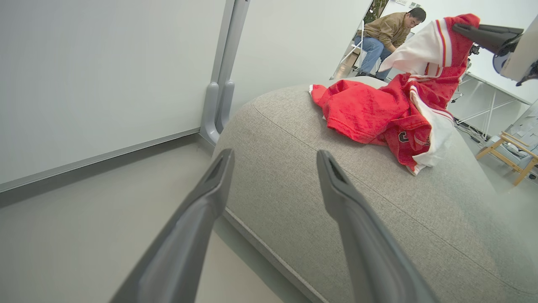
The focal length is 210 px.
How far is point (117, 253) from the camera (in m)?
0.38
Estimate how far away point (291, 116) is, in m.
0.35
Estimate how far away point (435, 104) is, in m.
0.32
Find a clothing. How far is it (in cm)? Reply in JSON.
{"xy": [385, 28], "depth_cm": 257.3}
